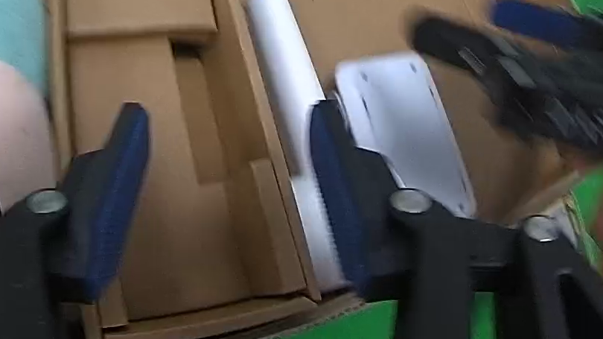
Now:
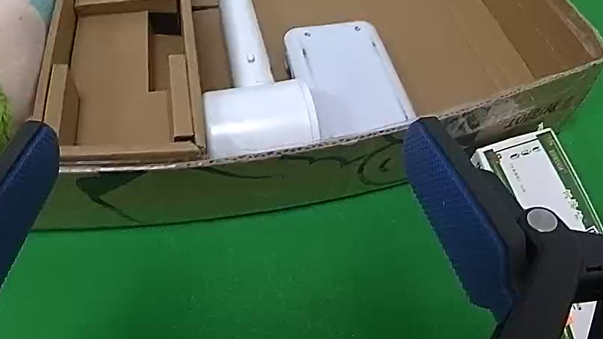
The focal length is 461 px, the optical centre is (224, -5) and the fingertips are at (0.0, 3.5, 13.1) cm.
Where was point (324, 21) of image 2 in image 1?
[372, 51]
